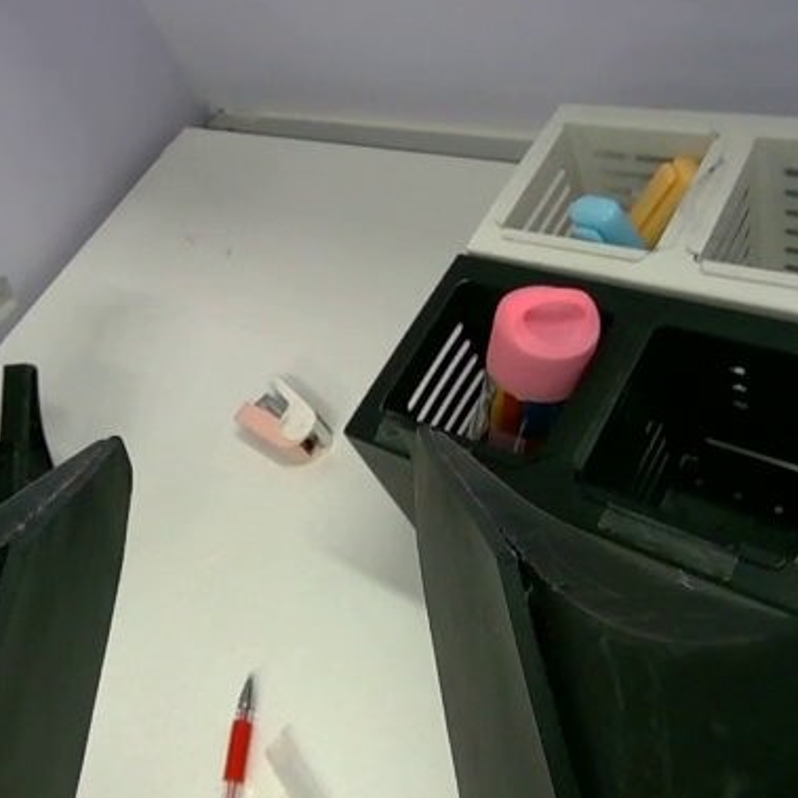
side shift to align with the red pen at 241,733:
left 25 mm
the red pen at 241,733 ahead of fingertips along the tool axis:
42 mm
